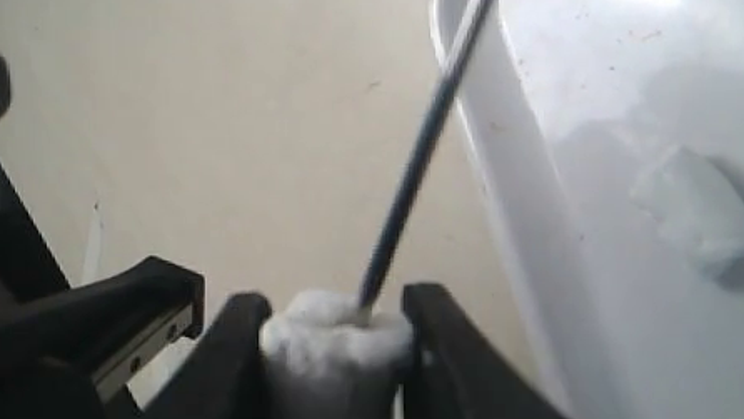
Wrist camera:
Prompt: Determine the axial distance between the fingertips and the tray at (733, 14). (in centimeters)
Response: about 7.1 cm

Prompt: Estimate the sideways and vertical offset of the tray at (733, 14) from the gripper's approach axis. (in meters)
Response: right: 0.084 m, then up: 0.035 m

